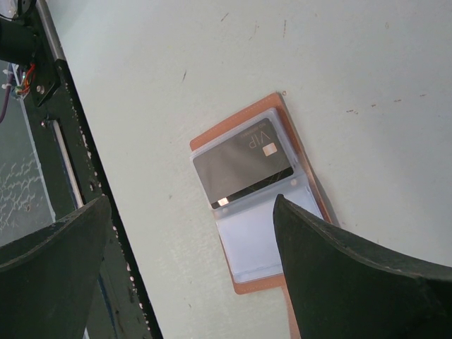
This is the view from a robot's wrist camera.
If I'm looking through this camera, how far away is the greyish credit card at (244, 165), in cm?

About 27.4 cm.

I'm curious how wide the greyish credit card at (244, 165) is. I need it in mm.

Somewhere near 53 mm.

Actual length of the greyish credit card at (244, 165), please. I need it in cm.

close to 8.3 cm

